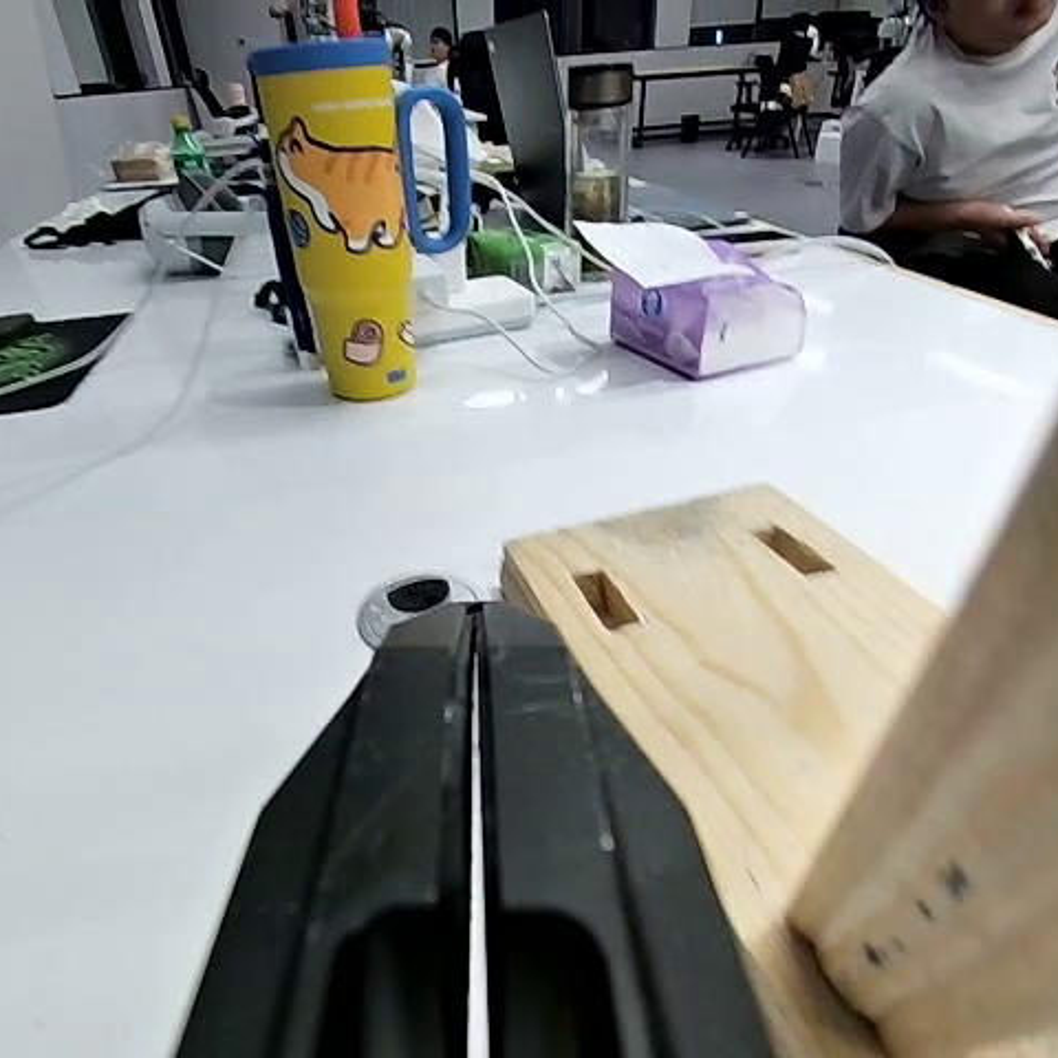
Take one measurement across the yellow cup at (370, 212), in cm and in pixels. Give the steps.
Physical span: about 13.0 cm
Edges: (289, 231), (468, 190)
Span in pixels = sqrt((468 - 289)^2 + (231 - 190)^2) = 184 px
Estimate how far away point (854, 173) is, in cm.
125.7
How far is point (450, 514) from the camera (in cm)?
35.3
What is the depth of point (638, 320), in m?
0.519
